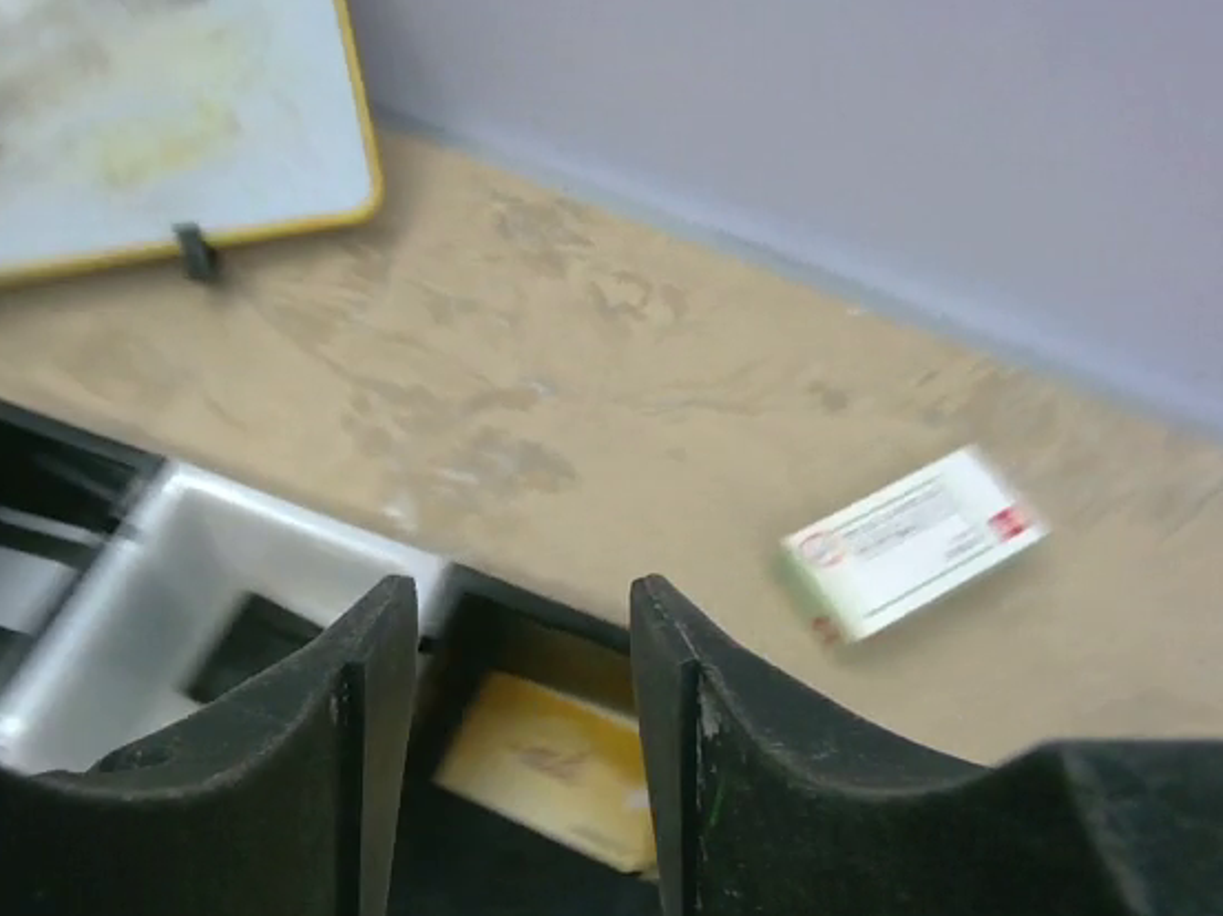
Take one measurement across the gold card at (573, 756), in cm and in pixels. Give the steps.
Real span ≈ 5.6 cm
Edge pixels: (539, 831), (595, 708)
Span in the image = √((595 − 539)² + (831 − 708)²) = 135 px
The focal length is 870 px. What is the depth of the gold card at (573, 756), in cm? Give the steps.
Depth = focal length × real span / span in the image = 870 × 5.6 / 135 = 36.1 cm
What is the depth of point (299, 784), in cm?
7.6
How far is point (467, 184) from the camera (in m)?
0.542
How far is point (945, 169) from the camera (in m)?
0.445
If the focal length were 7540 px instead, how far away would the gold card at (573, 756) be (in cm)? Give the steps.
Depth = focal length × real span / span in the image = 7540 × 5.6 / 135 = 312.8 cm
